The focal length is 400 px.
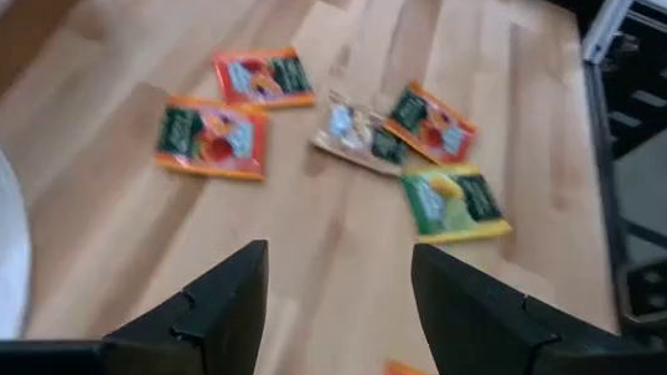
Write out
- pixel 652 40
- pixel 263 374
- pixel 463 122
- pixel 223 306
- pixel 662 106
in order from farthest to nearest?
1. pixel 662 106
2. pixel 652 40
3. pixel 463 122
4. pixel 263 374
5. pixel 223 306

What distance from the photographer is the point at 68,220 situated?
9.24 inches

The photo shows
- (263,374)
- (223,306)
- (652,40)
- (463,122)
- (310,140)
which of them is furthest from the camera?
(652,40)

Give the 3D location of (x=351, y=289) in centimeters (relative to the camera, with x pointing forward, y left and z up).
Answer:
(26.1, -1.1, -6.6)

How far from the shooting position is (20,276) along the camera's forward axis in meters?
0.210

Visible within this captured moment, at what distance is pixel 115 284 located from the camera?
0.223 metres

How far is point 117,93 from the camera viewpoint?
29.3 cm

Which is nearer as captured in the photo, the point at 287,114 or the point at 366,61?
the point at 287,114

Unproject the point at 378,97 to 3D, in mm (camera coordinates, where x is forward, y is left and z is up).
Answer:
(366, -40, 81)

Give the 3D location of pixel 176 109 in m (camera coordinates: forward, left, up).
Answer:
(0.294, 0.117, 0.058)

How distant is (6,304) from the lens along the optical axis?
201 mm

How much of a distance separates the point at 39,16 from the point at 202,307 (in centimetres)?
32.6

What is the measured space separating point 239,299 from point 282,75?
295mm

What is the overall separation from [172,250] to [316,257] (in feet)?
0.300

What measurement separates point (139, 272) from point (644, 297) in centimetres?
34.0

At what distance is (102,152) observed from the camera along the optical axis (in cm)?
26.4

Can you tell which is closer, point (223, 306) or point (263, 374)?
point (223, 306)

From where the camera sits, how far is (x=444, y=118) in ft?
1.182

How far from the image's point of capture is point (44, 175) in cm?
24.5

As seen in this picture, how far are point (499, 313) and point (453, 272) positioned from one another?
0.061ft

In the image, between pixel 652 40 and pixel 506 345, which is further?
pixel 652 40

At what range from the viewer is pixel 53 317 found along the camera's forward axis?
0.206 m

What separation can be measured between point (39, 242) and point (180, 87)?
0.495 ft
